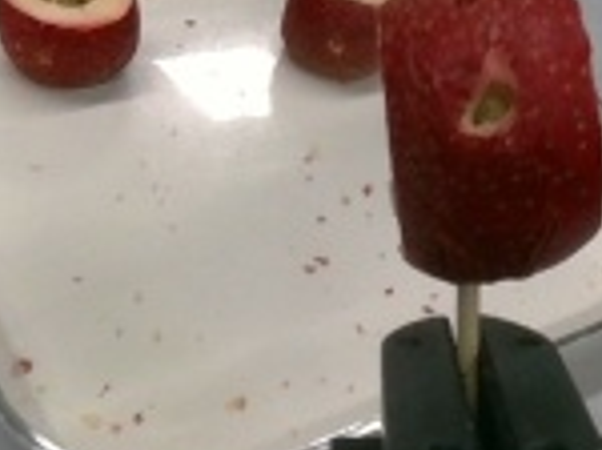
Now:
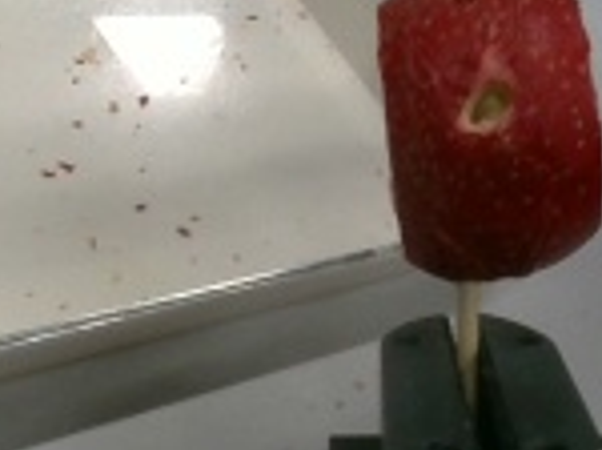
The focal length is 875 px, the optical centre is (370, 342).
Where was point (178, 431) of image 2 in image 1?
out of view
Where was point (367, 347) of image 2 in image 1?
[592, 400]
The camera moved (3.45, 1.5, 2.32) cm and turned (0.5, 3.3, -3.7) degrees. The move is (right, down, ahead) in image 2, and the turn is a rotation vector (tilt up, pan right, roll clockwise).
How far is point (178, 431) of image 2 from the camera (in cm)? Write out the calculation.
In image 1: out of view, so can't triangulate
Depth ≈ 13.2 cm
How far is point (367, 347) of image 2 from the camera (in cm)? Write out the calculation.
In image 1: (592, 400)
Lens distortion: small
Without the rotation = (592, 400) rotated by (-0.5, -3.3, 3.7) degrees = (535, 419)
Disparity in x = 535 - 367 = 168 px
Pixels from centre = 535 - 370 = 165 px
Depth = (focal length * move right - pixels from centre * move ahead) / disparity = (875 * 3.45 - 165 * 2.32) / 168 = (3018.75 - 382.8) / 168 = 2635.95 / 168 = 15.7 cm
